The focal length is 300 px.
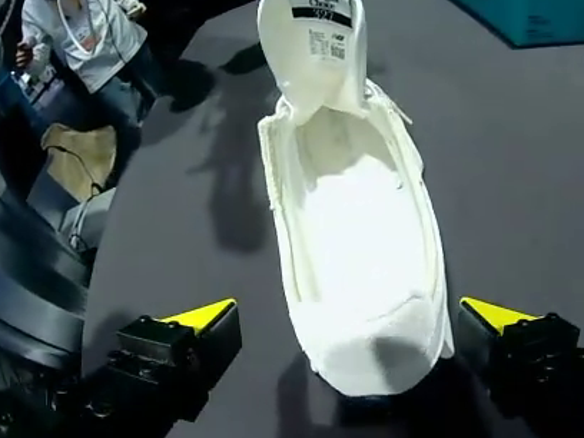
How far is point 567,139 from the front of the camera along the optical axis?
0.192 meters

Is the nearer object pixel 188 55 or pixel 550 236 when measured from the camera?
pixel 550 236

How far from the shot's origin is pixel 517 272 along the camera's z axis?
167 mm

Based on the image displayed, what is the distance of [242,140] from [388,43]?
25.1 cm

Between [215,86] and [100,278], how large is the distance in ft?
1.125

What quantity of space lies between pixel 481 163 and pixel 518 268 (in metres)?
0.100

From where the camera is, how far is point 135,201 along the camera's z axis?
1.231ft

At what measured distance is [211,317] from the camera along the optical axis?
0.099 meters

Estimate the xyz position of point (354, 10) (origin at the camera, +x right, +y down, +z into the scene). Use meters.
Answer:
(0.026, -0.102, 0.122)

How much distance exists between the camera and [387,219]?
0.211 meters

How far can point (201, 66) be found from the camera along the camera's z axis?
0.552m

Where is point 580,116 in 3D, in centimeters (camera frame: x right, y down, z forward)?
(29.6, -10.5, 19.5)

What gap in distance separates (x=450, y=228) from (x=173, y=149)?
1.197 feet

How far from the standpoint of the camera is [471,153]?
0.750 ft

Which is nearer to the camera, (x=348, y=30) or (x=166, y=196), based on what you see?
(x=348, y=30)

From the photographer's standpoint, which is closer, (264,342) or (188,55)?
(264,342)

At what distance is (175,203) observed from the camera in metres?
0.337
